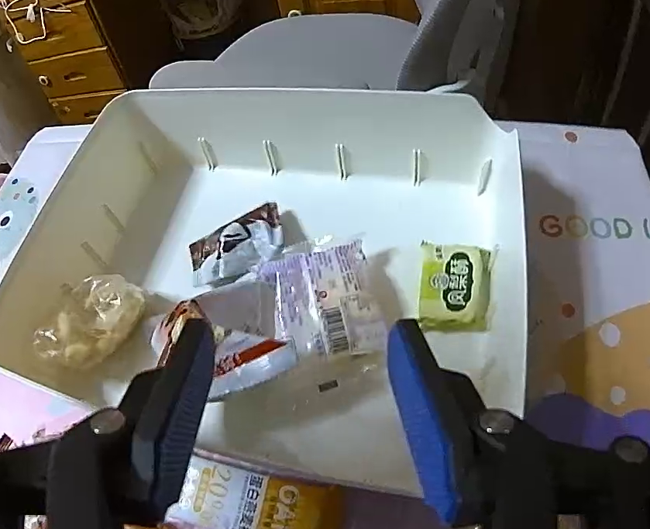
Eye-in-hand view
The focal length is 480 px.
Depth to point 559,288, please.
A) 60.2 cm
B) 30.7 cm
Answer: B
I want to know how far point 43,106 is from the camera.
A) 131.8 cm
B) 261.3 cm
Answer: A
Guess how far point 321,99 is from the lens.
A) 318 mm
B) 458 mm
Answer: A
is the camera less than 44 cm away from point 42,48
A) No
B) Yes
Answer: A
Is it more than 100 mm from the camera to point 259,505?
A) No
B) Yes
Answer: B
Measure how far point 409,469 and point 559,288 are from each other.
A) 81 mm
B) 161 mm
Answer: B
